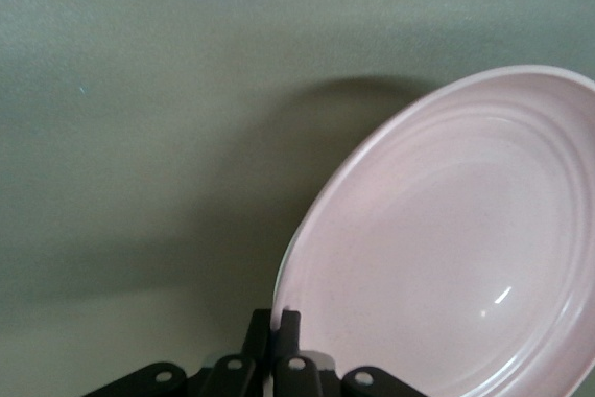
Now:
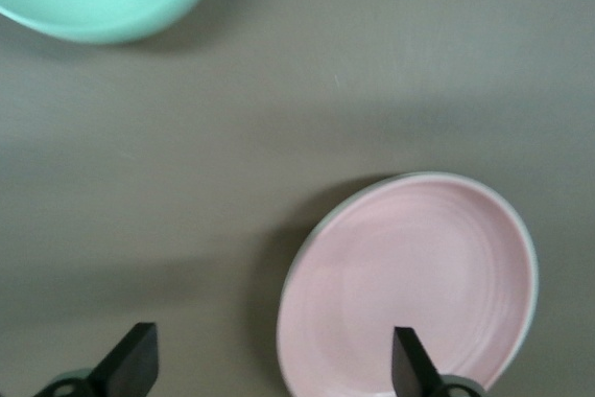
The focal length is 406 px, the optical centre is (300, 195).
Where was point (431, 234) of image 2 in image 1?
[479, 205]
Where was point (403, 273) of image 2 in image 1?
[438, 252]
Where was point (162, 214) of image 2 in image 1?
[126, 169]
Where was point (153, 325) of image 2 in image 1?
on the gripper
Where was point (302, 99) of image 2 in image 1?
[318, 13]
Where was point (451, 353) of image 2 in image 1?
[486, 345]
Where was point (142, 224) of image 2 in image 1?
[100, 181]
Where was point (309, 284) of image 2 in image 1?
[319, 265]
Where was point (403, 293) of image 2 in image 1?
[436, 275]
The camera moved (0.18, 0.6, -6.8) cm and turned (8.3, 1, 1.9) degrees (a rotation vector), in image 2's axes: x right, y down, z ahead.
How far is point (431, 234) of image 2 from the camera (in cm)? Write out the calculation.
Match in image 1: (479, 205)
Lens distortion: small
Corrected for the turn = (479, 205) rotated by (-8.3, -1, -1.9) degrees = (474, 258)
Shift in x = 474 - 431 = 43 px
Pixels from centre = 474 - 300 = 174 px
Depth = (focal length * move right - pixels from centre * move ahead) / shift = (406 * 0.18 - 174 * (-6.8)) / 43 = (73.08 - (-1183.2)) / 43 = 1256.28 / 43 = 29.2 cm
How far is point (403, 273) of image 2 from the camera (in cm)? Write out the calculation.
Match in image 1: (438, 252)
Lens distortion: small
Corrected for the turn = (438, 252) rotated by (-8.3, -1, -1.9) degrees = (437, 308)
Shift in y = 308 - 273 = 35 px
Pixels from centre = 308 - 195 = 113 px
Depth = (focal length * move down - pixels from centre * move ahead) / shift = (406 * 0.6 - 113 * (-6.8)) / 35 = (243.6 - (-768.4)) / 35 = 1012 / 35 = 28.9 cm
